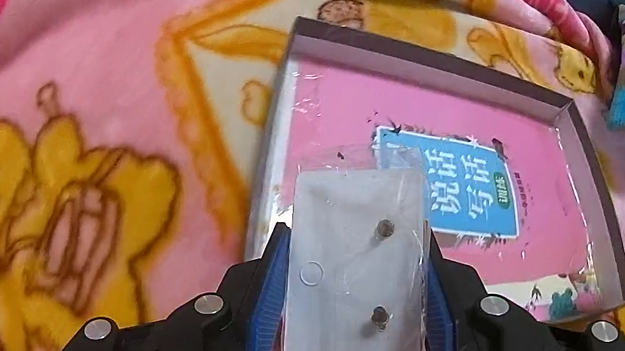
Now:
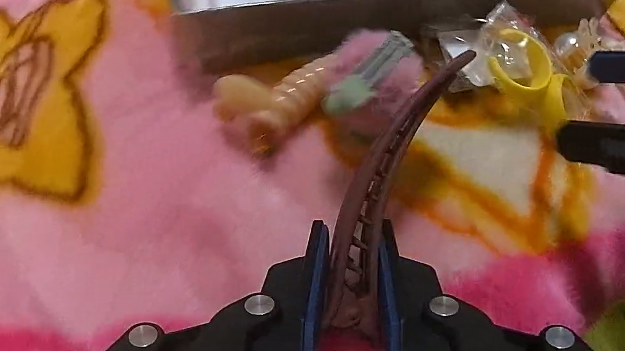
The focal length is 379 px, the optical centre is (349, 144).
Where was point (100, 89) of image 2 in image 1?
[161, 293]
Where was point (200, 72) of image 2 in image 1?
hidden
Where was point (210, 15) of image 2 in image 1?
hidden
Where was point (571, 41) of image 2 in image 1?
out of view
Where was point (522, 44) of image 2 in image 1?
out of view
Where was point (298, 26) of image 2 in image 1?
hidden
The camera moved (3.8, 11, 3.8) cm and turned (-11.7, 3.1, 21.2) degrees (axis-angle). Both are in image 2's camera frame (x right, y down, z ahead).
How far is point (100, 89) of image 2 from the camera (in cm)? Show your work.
Match in image 1: (161, 293)
Lens distortion: too large to triangulate
Depth by eye ≈ 15.7 cm
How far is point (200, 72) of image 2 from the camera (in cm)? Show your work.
Match in image 1: hidden, so can't triangulate
Depth by eye ≈ 17.2 cm
